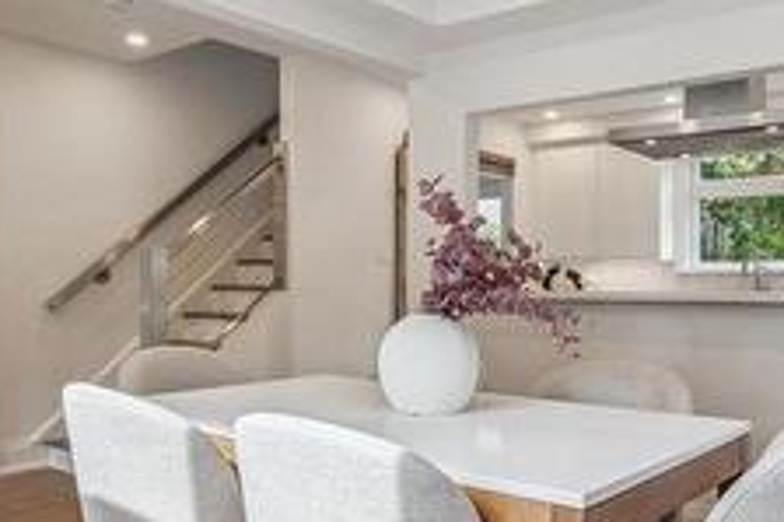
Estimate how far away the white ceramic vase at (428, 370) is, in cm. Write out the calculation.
Endpoints: (375, 365), (481, 365)
Actual size ≈ 27.5 cm
Size in the image = 481 − 375 = 106 px
Focal length ≈ 820 px
Depth = focal length × actual size / size in the image = 820 × 27.5 / 106 = 212.7 cm
